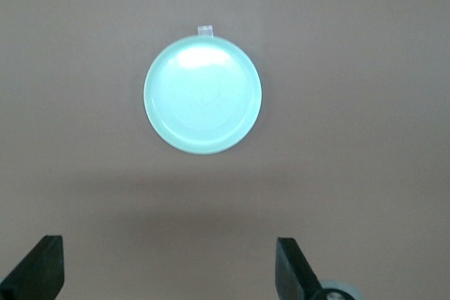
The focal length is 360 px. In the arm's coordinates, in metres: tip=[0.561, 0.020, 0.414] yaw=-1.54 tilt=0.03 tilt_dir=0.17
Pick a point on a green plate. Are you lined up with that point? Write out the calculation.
Green plate: at (202, 90)
Where the gripper would land: (189, 132)
Offset right in the image: about 0.023 m
Offset up in the image: about 0.066 m
Image right, in the arm's axes = (cos(yaw), sin(yaw)) = (cos(-1.54), sin(-1.54)) = (0.031, -1.000)
Image up, in the arm's axes = (-sin(yaw), cos(yaw)) = (1.000, 0.031)
Move = offset right * image right + offset up * image up = 0.023 * (0.031, -1.000) + 0.066 * (1.000, 0.031) = (0.067, -0.021) m
New position = tip + move = (0.561, 0.020) + (0.067, -0.021) = (0.628, -0.001) m
Distance to move = sqrt(0.067^2 + (-0.021)^2) = 0.070 m
Lined up (within 0.02 m)? 0.070 >= 0.02, so no
